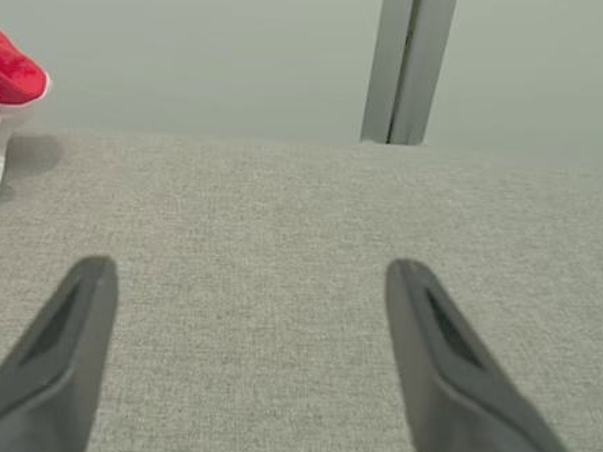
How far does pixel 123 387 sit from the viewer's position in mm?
241

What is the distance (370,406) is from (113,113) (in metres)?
0.591

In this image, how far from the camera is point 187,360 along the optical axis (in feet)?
0.843

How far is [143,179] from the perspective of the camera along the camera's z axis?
1.252 feet

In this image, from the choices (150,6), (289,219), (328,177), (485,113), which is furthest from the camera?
(485,113)

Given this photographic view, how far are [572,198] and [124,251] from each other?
26.9 centimetres

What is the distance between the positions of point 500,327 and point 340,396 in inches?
3.35

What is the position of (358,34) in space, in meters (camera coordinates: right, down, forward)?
(0.062, -0.208, 0.731)

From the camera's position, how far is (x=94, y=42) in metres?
0.707

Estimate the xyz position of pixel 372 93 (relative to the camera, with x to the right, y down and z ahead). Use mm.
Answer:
(80, -152, 767)

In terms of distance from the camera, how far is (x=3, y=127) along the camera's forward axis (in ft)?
1.226

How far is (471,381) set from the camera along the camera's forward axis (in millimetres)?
81

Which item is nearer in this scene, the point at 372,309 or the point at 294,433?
the point at 294,433

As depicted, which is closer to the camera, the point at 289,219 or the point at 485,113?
the point at 289,219

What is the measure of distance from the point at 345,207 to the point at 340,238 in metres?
0.035

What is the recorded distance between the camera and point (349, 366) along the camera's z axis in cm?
26.3

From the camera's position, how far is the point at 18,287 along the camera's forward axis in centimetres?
28.1

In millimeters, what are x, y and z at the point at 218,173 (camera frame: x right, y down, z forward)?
(-50, -32, 399)

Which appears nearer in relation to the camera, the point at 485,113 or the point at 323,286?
the point at 323,286

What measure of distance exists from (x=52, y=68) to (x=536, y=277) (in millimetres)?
585

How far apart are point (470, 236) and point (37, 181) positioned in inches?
9.50

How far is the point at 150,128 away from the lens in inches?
29.96

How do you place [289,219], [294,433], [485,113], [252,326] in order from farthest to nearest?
[485,113] > [289,219] > [252,326] > [294,433]
